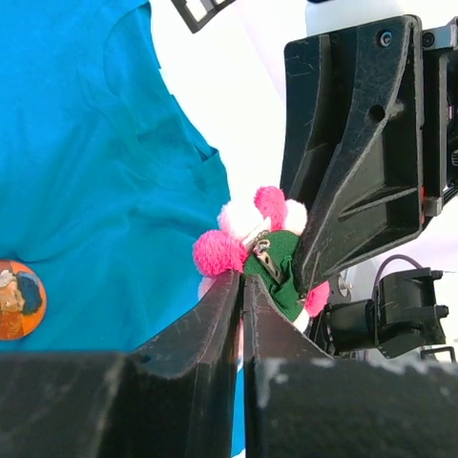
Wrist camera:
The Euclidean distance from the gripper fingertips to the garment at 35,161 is 18.0cm.
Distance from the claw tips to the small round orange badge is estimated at 14.7cm.
